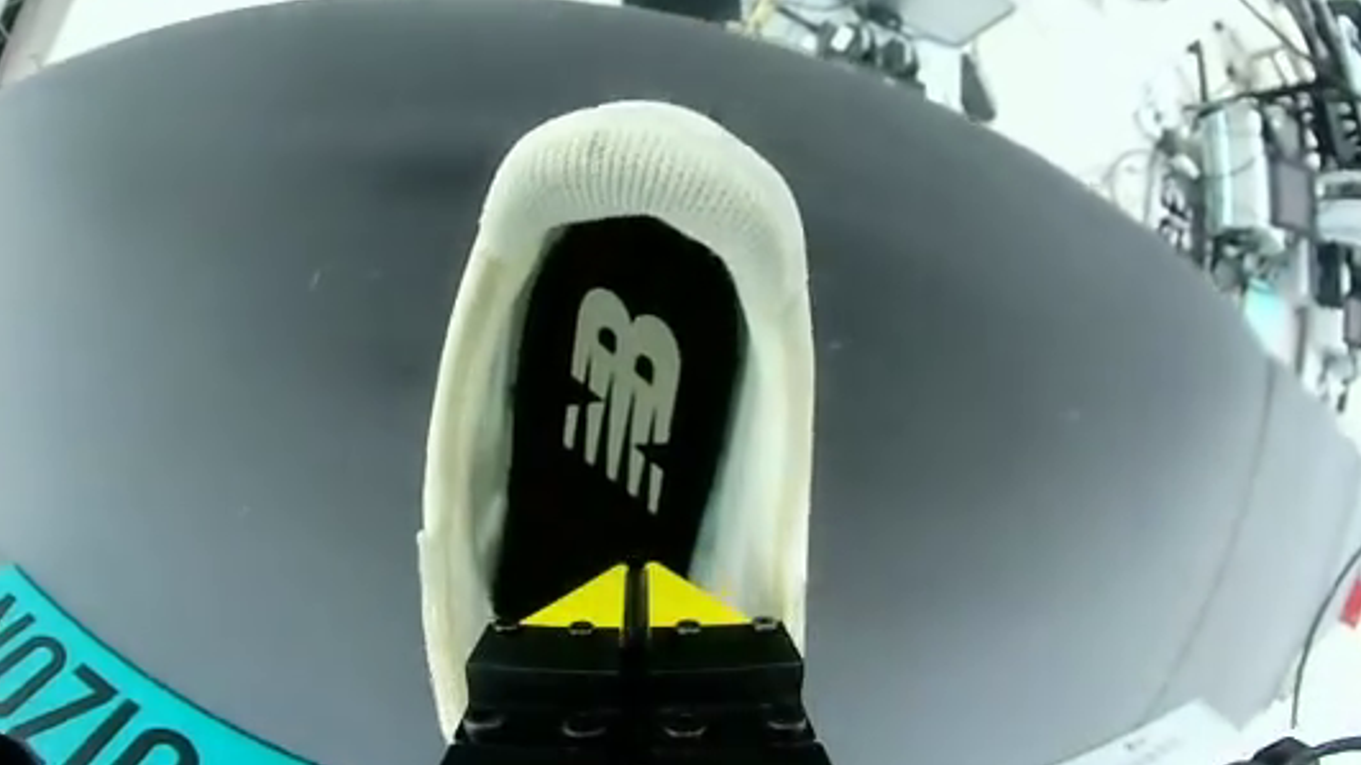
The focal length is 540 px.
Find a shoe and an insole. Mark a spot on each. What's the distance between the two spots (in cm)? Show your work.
Shoe: at (625, 390), depth ≈ 13.2 cm
Insole: at (630, 331), depth ≈ 12.9 cm
Gap across the image ≈ 1.4 cm
Depth gap = 13.2 - 12.9 = 0.3 cm
Straight-line distance = √(gap across the image² + depth gap²) = √(1.4² + 0.3²) = 1.4 cm
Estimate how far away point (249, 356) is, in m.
0.18
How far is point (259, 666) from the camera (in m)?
0.20
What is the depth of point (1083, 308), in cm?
19.0
